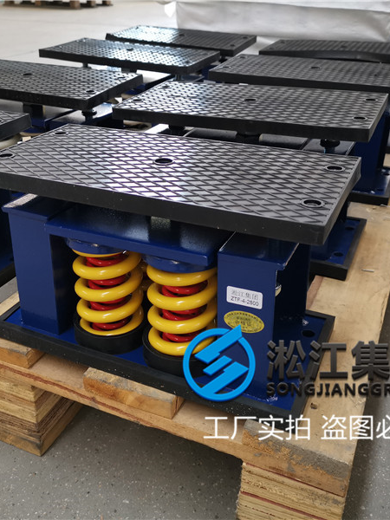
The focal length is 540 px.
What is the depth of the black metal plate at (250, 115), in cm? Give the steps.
Edge pixels: (121, 101), (379, 120)
Actual size ~ 42.4 cm
Apparent size = sqrt((379 - 121)**2 + (120 - 101)**2) = 259 px
Depth = focal length * actual size / apparent size = 540 * 42.4 / 259 = 88.4 cm
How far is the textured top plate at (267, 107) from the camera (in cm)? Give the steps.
Edge pixels: (116, 105), (378, 122)
Actual size ~ 43.1 cm
Apparent size = sqrt((378 - 116)**2 + (122 - 105)**2) = 263 px
Depth = focal length * actual size / apparent size = 540 * 43.1 / 263 = 88.5 cm
